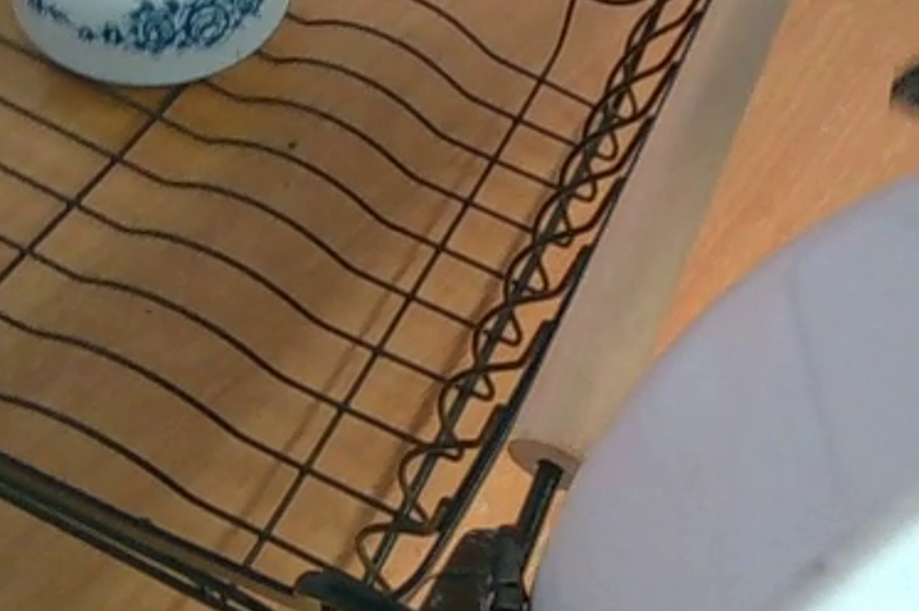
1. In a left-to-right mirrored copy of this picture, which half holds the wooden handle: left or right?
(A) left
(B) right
(A)
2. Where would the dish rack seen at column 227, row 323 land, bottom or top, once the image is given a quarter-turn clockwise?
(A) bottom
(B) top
(B)
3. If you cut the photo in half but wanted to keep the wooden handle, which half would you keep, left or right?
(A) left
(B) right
(B)
